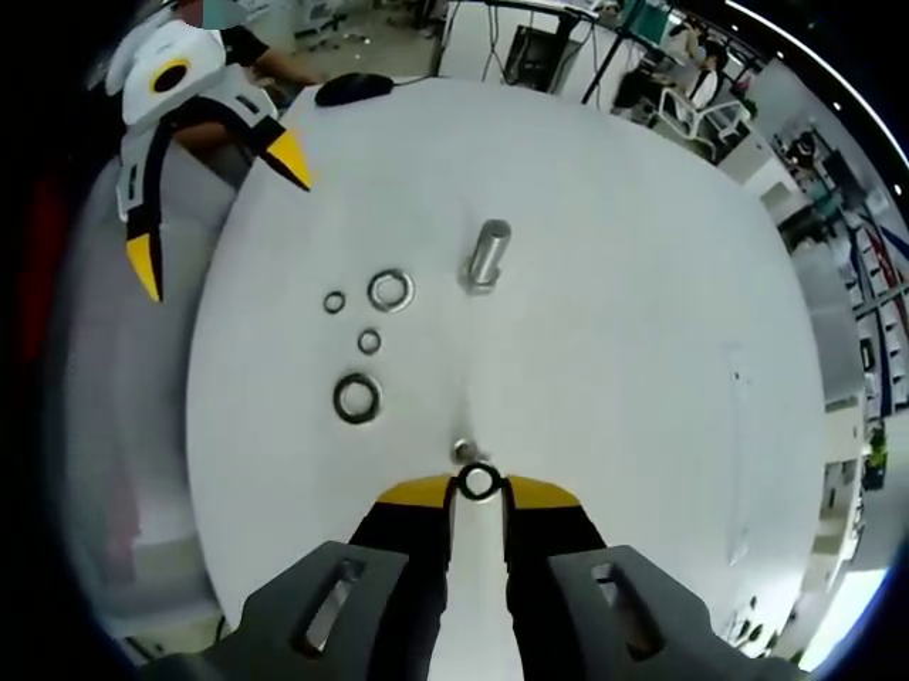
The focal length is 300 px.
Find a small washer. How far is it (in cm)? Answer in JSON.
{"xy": [389, 275], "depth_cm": 22.6}
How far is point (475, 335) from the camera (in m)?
0.23
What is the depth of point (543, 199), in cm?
27.6
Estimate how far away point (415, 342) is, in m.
0.22
